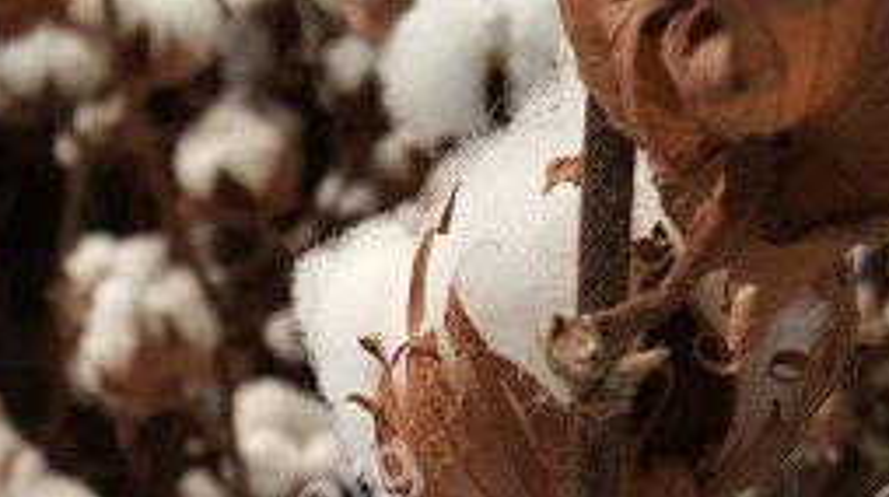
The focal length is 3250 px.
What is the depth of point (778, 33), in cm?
34.8
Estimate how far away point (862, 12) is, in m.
0.35
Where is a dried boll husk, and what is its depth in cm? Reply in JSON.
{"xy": [519, 425], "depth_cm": 40.5}
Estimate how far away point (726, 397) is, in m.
0.41
